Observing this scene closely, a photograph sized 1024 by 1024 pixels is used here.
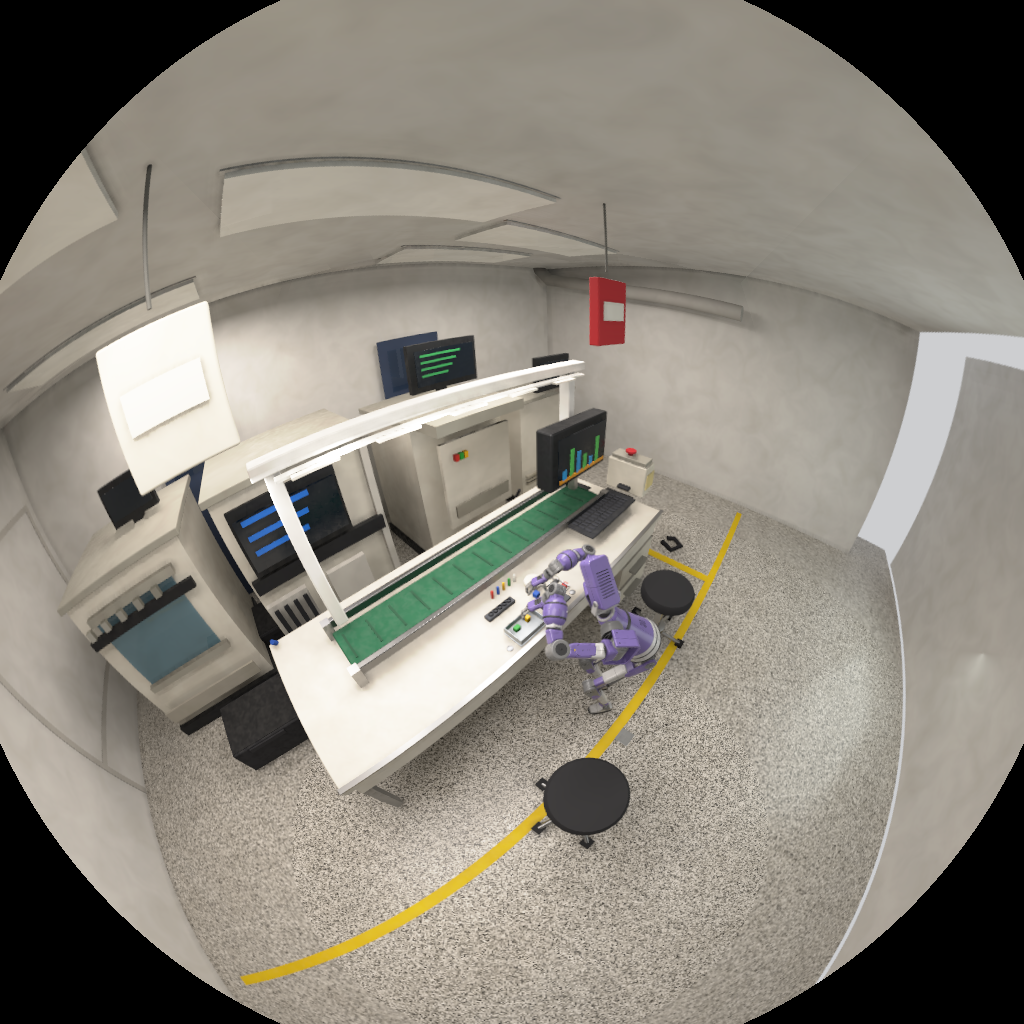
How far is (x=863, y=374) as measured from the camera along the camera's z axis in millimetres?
2187

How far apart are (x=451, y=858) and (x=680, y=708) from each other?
192.7cm

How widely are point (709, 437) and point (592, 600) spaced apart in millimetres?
3864

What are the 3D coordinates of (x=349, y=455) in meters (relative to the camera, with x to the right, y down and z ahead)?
(-1.193, -0.415, 2.269)

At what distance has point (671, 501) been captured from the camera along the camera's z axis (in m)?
4.40

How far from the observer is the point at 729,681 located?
7.039 ft

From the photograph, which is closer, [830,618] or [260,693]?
[260,693]

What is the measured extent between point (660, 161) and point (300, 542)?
235.7 centimetres

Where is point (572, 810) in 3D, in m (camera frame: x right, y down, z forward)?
(0.289, 1.427, 1.157)

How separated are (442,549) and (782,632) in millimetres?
3246

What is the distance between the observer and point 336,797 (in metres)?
1.52

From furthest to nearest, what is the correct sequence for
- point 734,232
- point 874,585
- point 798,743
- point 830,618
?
1. point 874,585
2. point 830,618
3. point 798,743
4. point 734,232

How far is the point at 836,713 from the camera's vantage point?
1562 mm

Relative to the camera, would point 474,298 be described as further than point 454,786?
Yes

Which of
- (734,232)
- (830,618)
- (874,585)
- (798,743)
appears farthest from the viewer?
(874,585)

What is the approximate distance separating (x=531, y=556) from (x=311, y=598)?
1.75 meters

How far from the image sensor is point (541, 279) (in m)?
4.53

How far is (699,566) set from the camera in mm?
3305

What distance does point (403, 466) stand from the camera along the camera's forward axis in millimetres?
3065

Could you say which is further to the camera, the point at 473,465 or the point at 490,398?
the point at 473,465

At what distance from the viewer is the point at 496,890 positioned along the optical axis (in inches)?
42.47

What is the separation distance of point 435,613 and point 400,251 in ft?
9.97

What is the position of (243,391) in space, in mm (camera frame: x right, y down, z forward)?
(-2694, -1209, 2497)
